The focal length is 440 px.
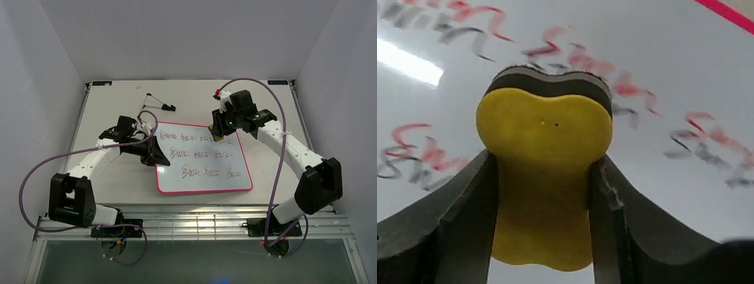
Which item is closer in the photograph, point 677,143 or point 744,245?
point 744,245

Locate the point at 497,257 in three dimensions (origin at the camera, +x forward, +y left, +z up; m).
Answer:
(0.151, 0.023, -0.039)

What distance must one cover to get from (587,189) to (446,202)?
5.1cm

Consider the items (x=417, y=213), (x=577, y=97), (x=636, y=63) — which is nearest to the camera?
(x=417, y=213)

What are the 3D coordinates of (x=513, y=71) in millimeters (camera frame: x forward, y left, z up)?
(135, 16, 22)

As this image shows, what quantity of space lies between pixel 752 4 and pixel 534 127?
20.1cm

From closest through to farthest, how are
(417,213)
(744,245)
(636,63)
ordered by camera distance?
(744,245), (417,213), (636,63)

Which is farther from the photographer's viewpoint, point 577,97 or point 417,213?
point 577,97

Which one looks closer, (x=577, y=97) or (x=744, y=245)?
(x=744, y=245)

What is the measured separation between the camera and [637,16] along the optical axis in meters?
0.245

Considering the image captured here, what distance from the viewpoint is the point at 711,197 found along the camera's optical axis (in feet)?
0.907

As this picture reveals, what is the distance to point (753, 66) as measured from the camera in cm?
25.5

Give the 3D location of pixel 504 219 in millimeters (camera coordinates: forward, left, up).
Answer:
(144, 20, -25)

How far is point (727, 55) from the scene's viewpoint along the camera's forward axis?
254mm

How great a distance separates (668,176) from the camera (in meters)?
0.274

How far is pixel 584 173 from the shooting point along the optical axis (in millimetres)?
134

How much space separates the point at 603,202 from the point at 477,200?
3.2 cm

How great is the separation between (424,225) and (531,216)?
59 mm

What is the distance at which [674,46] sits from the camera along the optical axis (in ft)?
0.829

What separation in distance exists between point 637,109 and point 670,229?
0.610 ft

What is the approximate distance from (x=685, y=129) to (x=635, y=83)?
0.137 ft

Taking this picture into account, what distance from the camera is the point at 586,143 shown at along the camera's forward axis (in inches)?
5.04

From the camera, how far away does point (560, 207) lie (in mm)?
141
